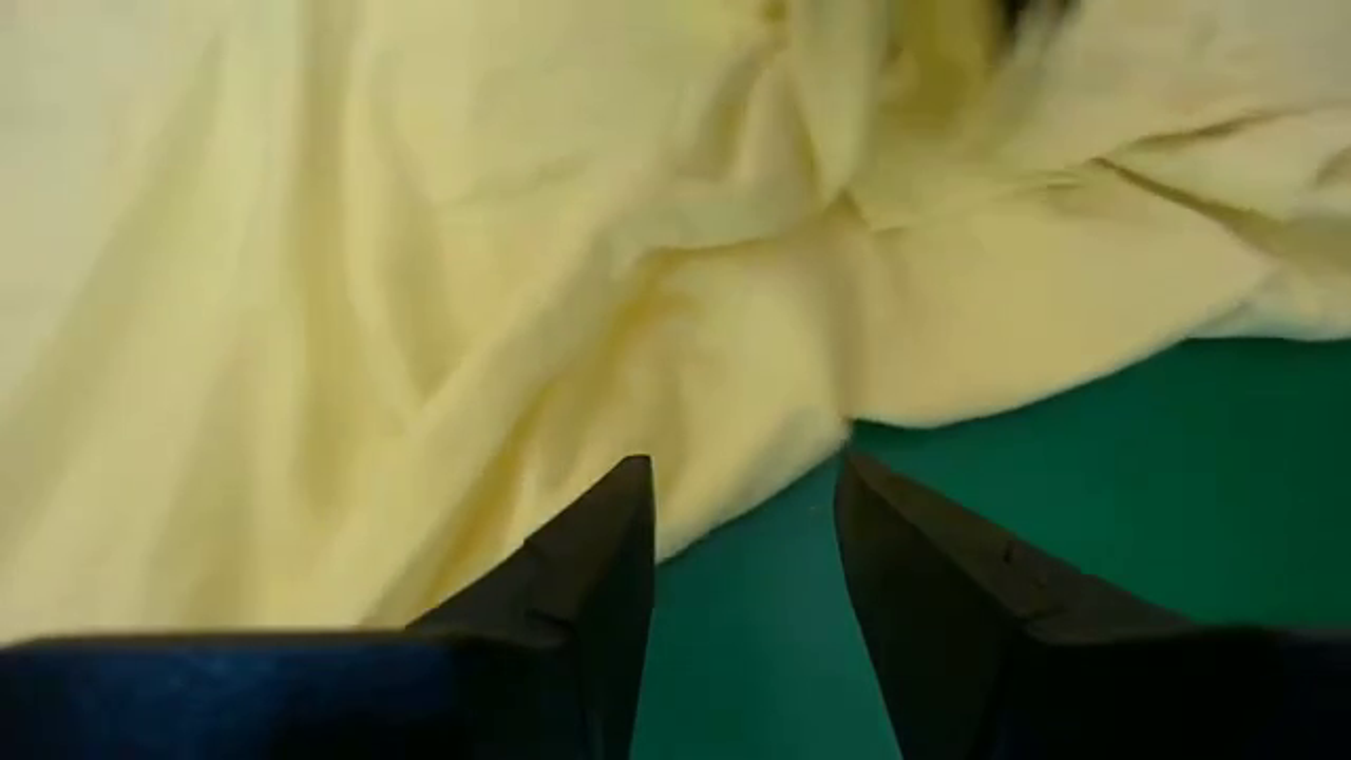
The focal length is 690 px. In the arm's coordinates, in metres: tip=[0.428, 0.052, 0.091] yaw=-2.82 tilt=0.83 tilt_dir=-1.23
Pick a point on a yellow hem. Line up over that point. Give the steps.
Yellow hem: at (847, 381)
Spot straight below the gripper: (721, 597)
Offset right in the picture: about 0.037 m
Offset up in the picture: about 0.058 m
Picture right, in the arm's axes = (cos(yaw), sin(yaw)) = (cos(-2.82), sin(-2.82)) = (-0.949, -0.316)
Picture up, in the arm's axes = (-sin(yaw), cos(yaw)) = (0.316, -0.949)
Move = offset right * picture right + offset up * picture up = 0.037 * (-0.949, -0.316) + 0.058 * (0.316, -0.949) = (-0.017, -0.067) m
Goal = tip + move = (0.428, 0.052) + (-0.017, -0.067) = (0.411, -0.015) m
Distance to move = sqrt((-0.017)^2 + (-0.067)^2) = 0.069 m
Lined up before moving (within 0.02 m)? 0.069 >= 0.02, so no
